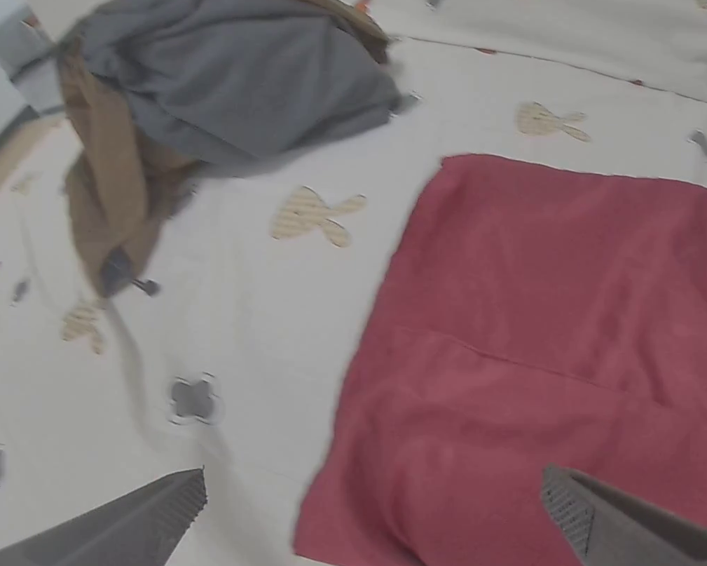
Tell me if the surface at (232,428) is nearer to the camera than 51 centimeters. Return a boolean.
True

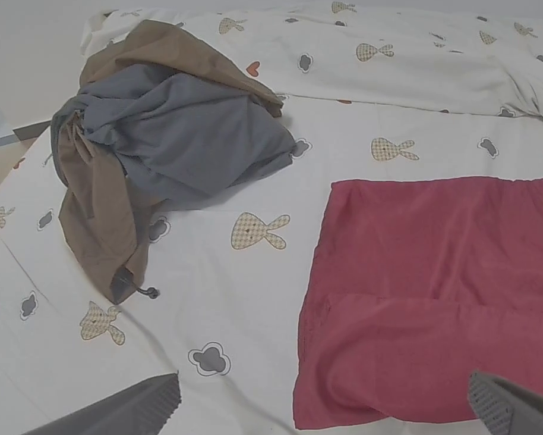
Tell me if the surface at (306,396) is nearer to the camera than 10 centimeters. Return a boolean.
False

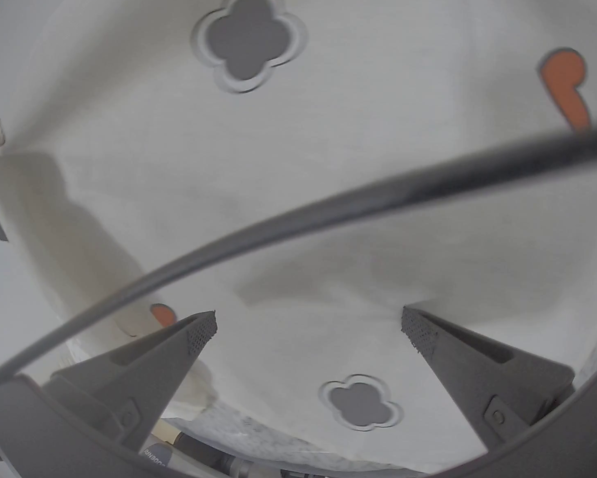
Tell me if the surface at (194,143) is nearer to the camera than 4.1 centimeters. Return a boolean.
False

